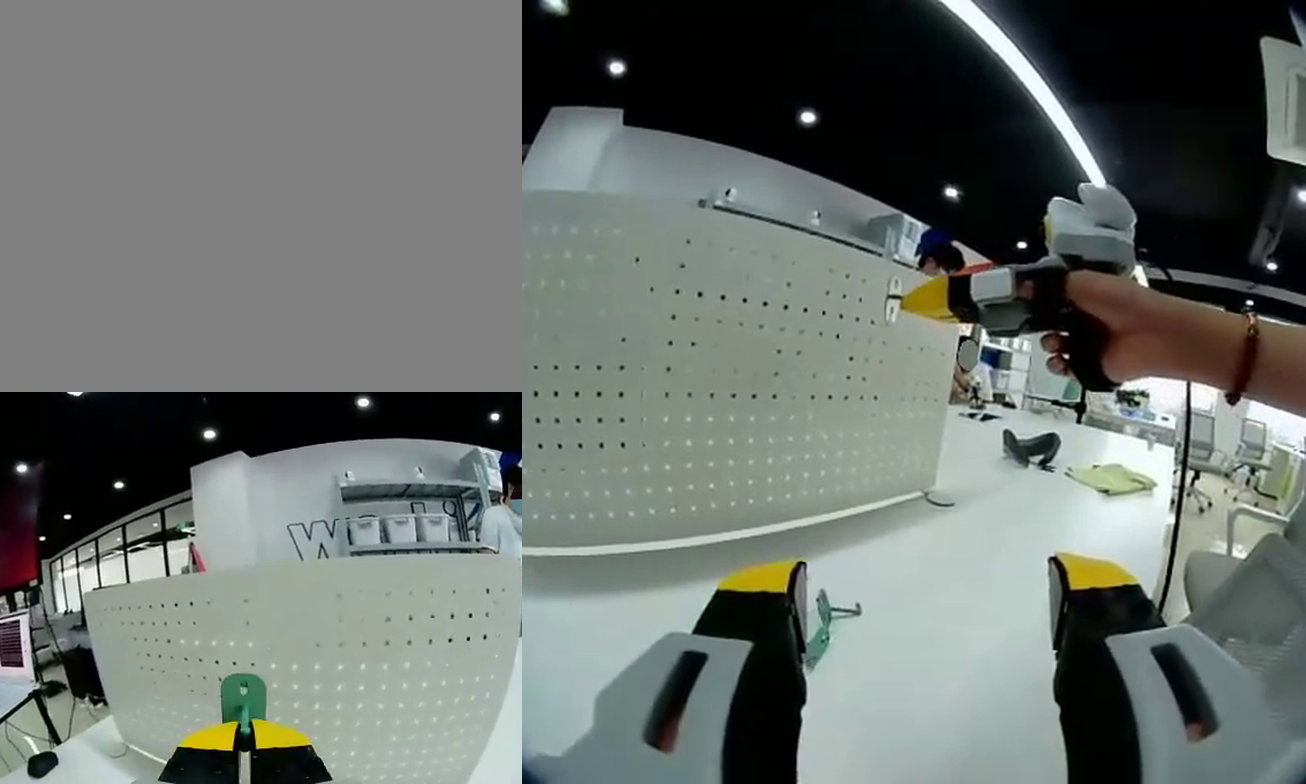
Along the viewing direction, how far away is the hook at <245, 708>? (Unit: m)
It's about 0.1 metres away.
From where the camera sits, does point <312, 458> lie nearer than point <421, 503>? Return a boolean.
false
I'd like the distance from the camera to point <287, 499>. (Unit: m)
Close to 2.6 metres.
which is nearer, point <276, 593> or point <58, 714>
Point <276, 593>, I think.
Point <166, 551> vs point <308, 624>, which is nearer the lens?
That's point <308, 624>.
